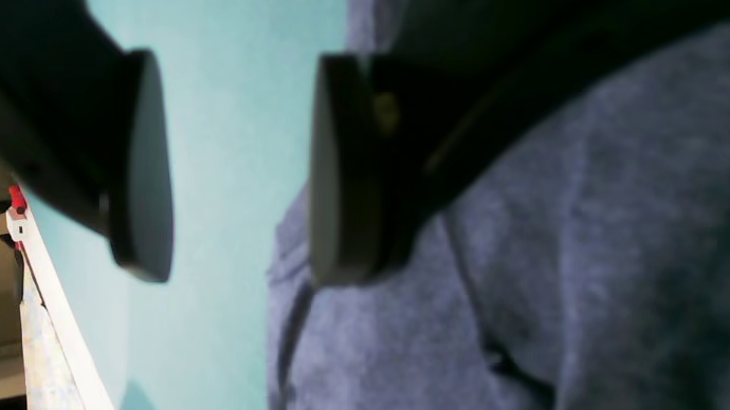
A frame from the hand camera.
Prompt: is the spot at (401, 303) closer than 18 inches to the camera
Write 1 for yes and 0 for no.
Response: 1

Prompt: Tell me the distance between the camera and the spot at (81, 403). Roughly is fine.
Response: Around 25 inches

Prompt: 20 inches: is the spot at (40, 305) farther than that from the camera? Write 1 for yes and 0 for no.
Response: 1

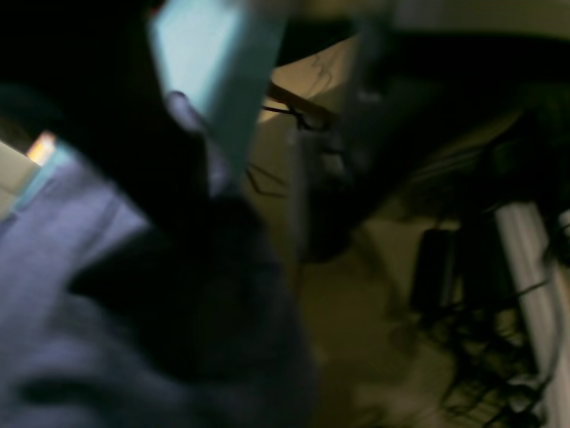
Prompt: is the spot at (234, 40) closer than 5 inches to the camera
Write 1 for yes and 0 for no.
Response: 0

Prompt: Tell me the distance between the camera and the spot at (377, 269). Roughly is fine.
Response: Around 36 inches

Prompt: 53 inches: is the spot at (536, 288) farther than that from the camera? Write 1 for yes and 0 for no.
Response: 0

